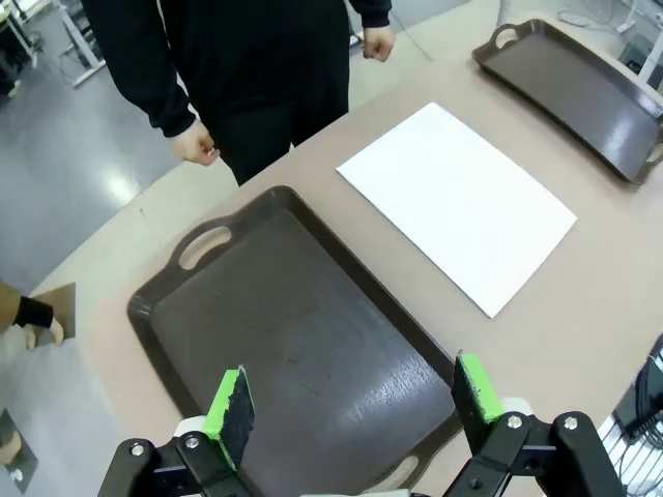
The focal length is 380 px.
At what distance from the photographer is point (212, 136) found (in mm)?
765

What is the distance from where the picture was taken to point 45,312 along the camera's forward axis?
1.353m

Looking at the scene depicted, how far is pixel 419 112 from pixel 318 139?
0.171 metres

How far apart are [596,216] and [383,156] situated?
0.343 m

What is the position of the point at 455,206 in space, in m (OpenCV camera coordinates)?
(0.175, -0.060, 0.494)

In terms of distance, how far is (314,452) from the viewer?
0.384 metres

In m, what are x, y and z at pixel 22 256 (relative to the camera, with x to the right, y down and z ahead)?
(-1.814, 0.035, 1.685)

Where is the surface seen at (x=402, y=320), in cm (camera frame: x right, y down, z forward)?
(8.6, 8.2, 42.5)

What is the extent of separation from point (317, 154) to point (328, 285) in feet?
0.688

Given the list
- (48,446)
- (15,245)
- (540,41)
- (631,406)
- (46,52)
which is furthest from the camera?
(46,52)

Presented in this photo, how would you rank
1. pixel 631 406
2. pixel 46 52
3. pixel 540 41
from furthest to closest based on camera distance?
pixel 46 52 → pixel 540 41 → pixel 631 406

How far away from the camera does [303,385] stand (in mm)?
418

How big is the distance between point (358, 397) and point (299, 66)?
1.909 feet

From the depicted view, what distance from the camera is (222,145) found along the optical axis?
0.781m

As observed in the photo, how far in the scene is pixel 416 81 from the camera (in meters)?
0.602

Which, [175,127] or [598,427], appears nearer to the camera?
[598,427]

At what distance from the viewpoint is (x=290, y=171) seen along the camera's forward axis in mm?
549

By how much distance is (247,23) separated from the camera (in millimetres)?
523

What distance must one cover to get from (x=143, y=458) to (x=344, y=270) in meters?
0.398

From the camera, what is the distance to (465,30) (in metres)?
1.985

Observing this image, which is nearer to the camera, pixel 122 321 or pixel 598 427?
pixel 598 427

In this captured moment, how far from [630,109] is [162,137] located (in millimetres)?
2072

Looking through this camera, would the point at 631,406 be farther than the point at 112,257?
No
